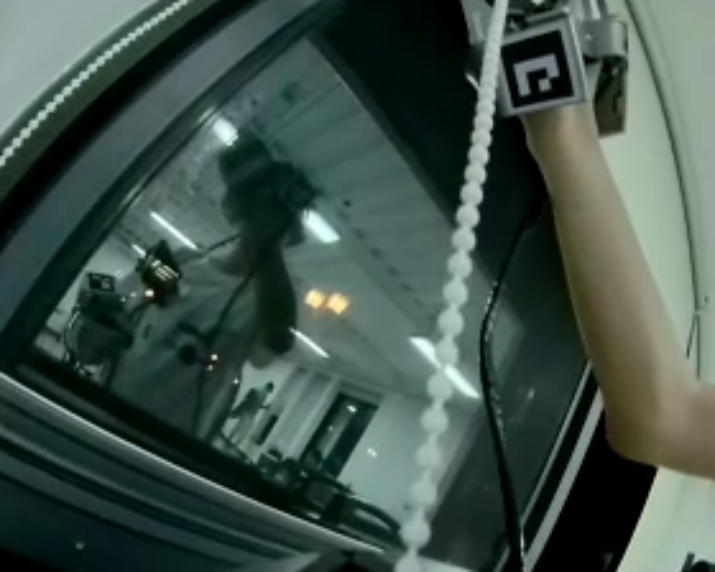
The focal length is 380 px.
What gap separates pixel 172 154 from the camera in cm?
27.5

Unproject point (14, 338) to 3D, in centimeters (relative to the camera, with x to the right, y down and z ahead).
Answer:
(-22.0, 2.3, 19.7)

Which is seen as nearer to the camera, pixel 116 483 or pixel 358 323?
pixel 116 483

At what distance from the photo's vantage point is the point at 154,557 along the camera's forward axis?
0.756ft

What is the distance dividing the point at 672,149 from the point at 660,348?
3.847 feet

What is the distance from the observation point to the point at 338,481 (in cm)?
36.5

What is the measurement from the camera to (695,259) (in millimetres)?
1205

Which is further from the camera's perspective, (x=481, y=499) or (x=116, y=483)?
(x=481, y=499)

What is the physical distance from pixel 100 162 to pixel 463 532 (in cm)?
63.6

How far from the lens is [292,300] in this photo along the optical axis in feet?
1.12

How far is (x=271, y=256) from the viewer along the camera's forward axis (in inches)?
13.09

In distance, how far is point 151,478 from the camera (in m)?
0.24

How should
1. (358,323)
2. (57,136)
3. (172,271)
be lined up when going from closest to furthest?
(57,136) → (172,271) → (358,323)

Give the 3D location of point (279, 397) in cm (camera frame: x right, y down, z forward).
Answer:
(-7.0, 9.8, 32.9)

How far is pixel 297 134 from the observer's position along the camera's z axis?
1.147ft

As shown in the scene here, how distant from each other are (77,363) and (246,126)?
8.95 inches

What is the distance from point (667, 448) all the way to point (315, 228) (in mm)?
369

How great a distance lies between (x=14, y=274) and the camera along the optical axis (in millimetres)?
187

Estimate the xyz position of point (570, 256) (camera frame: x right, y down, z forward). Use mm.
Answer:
(167, -28, 286)

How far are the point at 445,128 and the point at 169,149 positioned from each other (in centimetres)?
33.2

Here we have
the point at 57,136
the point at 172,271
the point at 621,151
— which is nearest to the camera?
the point at 57,136

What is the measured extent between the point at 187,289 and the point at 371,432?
24.2 cm
